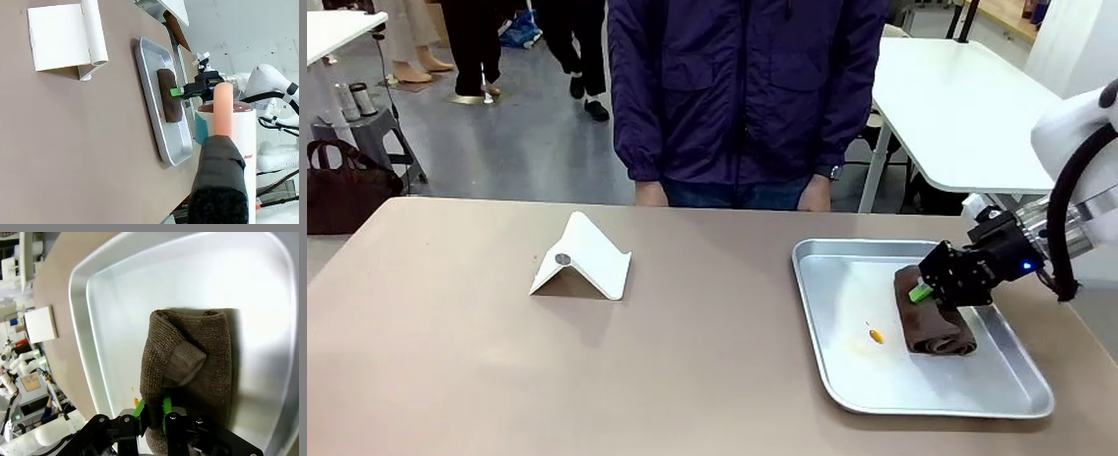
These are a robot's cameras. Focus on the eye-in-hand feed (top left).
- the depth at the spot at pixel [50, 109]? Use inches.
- 20.7 inches
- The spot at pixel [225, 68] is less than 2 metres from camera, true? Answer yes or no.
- No
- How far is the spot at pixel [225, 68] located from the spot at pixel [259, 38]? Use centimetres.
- 49.8 centimetres
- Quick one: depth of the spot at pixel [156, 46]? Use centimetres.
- 107.7 centimetres
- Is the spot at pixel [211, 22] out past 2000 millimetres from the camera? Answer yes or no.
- Yes
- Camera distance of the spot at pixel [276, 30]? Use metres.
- 3.656 metres
